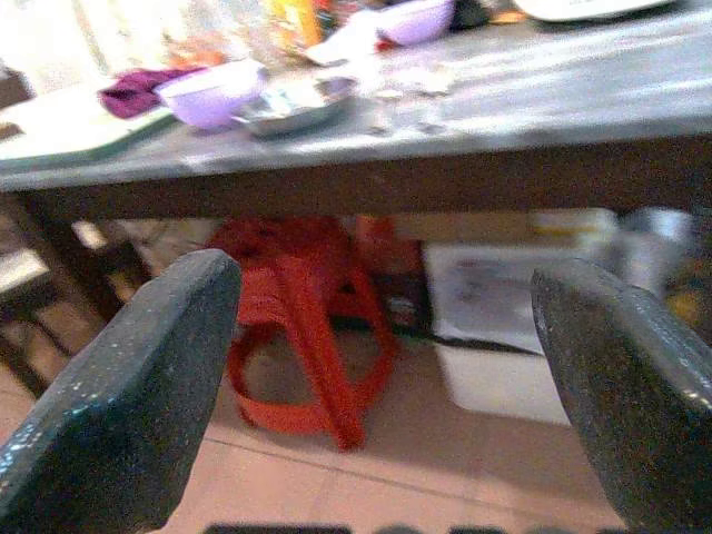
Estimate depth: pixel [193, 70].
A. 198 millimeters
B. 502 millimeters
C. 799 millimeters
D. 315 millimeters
C. 799 millimeters
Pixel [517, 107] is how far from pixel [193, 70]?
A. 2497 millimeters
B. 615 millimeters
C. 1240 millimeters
B. 615 millimeters
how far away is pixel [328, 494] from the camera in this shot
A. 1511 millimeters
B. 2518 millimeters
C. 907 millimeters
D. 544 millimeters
C. 907 millimeters
